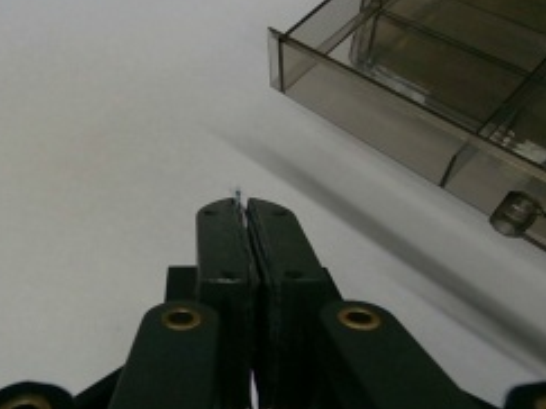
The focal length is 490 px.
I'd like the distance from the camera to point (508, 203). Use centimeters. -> It's roughly 15.3 cm from the lens.
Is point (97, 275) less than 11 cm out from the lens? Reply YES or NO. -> NO
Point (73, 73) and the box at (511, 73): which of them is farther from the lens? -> Point (73, 73) is further away.
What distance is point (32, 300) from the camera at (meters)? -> Looks like 0.186 m.
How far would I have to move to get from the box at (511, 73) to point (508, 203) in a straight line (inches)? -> I get 3.1 in.
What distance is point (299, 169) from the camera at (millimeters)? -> It's about 225 mm away.
